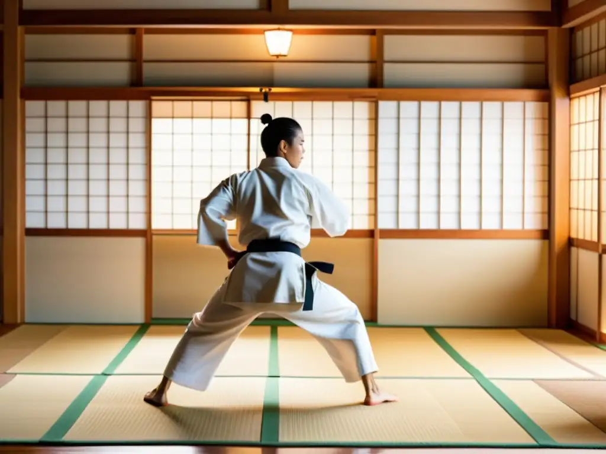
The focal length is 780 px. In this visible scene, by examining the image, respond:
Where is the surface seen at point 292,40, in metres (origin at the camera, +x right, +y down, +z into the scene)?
(-0.08, -1.47, 6.11)

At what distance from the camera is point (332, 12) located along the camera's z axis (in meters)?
5.74

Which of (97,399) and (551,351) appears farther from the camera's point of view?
(551,351)

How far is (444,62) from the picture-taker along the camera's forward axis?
20.1 feet

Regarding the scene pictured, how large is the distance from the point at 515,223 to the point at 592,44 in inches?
57.0

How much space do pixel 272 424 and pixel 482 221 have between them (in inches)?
125

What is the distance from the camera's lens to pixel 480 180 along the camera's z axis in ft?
20.0

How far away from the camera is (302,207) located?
3.56 metres

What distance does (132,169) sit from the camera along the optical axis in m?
6.12

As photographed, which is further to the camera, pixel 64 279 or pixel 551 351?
pixel 64 279

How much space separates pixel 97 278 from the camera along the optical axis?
611 centimetres

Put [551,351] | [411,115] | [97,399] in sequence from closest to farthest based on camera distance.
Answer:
[97,399] → [551,351] → [411,115]

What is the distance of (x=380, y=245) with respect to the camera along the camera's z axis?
240 inches

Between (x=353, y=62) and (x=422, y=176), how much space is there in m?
1.05

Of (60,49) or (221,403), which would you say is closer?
(221,403)

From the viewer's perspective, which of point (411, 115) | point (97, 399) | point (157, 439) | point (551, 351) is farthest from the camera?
point (411, 115)

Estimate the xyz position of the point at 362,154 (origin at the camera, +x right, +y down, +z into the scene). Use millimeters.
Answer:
(471, -574, 6160)

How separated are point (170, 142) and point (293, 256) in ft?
9.60

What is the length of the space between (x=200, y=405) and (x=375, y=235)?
2648 millimetres

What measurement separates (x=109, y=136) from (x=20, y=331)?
1.63 metres

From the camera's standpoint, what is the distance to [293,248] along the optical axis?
3.57 meters

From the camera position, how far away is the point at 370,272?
6164 mm

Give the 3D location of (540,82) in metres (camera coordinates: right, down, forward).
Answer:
(1.87, -1.14, 6.14)
